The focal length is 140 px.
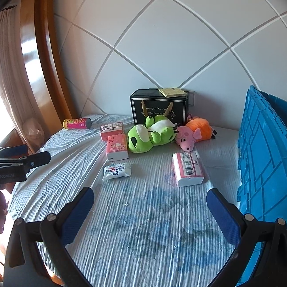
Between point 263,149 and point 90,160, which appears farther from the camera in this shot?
point 90,160

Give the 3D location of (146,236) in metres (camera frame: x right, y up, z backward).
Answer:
(0.007, -0.261, -0.321)

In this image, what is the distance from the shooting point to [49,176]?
53.5 cm

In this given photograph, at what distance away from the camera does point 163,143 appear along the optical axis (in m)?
0.561

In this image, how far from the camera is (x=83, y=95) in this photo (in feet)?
2.983

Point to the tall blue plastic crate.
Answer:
(266, 168)

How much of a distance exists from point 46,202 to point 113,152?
1.211 feet

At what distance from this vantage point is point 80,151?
25.53 inches

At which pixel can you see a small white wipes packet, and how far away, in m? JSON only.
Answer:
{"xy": [117, 171], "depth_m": 0.490}

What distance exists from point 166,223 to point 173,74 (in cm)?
65.1

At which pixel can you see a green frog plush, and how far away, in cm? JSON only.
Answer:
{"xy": [149, 137], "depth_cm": 54.7}

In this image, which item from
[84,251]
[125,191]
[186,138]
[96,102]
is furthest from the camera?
[96,102]

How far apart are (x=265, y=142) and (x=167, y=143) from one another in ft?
1.461

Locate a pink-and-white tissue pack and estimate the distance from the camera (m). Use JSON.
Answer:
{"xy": [188, 169], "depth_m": 0.424}

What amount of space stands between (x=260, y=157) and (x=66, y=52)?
1.161m

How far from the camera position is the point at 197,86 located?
1.992 ft

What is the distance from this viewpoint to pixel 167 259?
0.258m

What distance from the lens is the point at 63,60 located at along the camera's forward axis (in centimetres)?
74.8

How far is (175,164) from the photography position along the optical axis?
45.9 centimetres

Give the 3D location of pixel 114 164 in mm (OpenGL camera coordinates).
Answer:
(-114, -83, -530)

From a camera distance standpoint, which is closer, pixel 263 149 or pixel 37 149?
pixel 263 149
